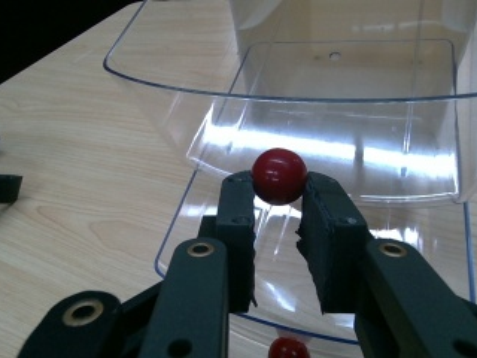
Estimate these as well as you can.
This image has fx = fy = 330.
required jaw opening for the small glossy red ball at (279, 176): 1.7 centimeters
